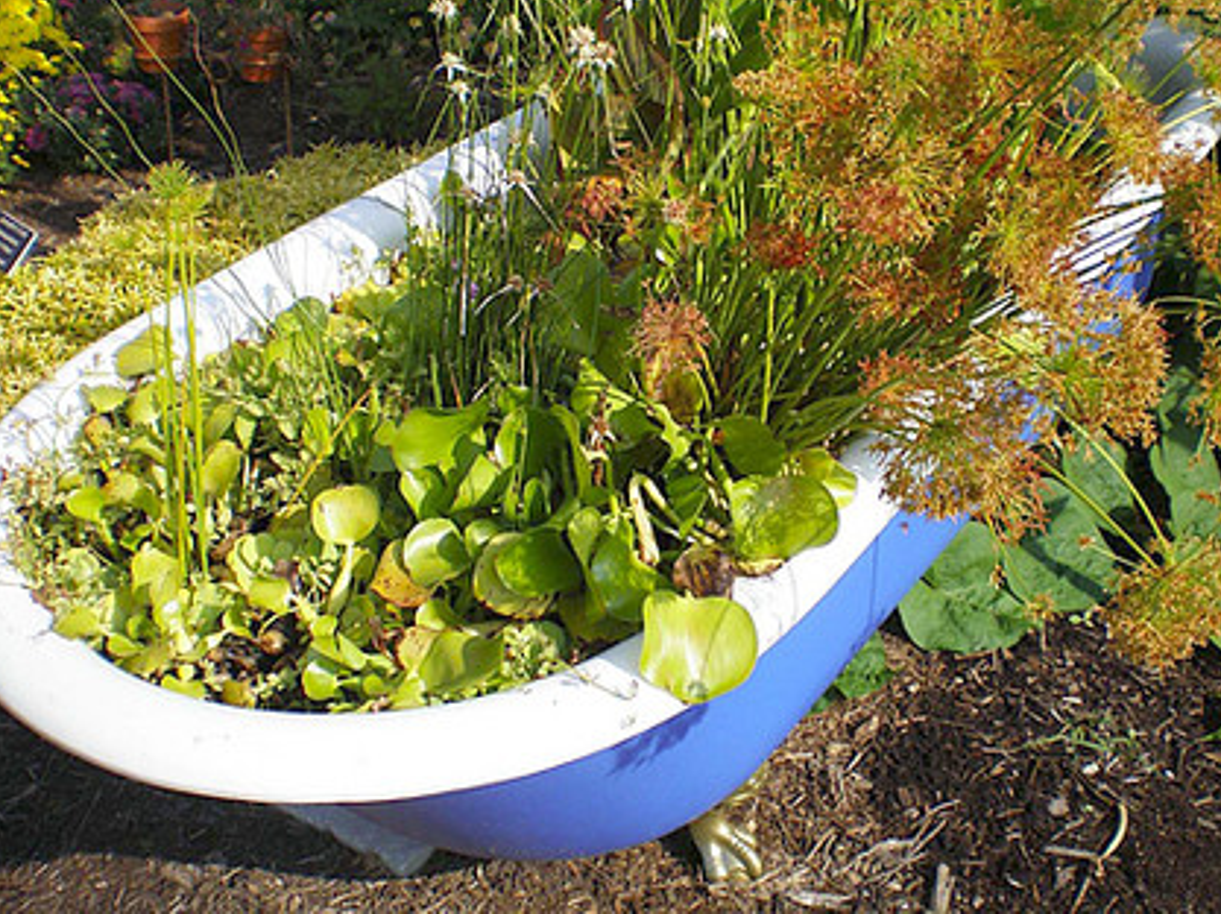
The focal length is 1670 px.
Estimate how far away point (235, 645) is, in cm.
137.3
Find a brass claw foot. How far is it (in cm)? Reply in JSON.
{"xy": [730, 839], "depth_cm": 152.3}
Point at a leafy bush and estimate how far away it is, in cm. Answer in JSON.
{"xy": [133, 270], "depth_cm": 183.4}
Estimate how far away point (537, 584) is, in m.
1.324
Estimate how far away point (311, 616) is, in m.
1.350
